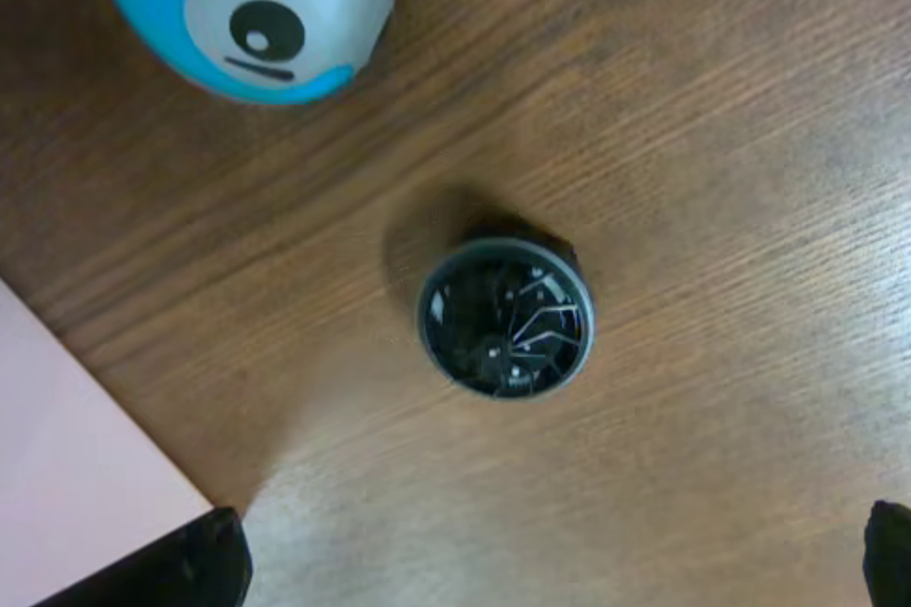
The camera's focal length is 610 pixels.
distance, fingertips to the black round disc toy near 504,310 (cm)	9
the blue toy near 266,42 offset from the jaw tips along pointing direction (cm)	6
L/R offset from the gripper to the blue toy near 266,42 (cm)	6 to the left
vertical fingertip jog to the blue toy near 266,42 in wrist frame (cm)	7 up
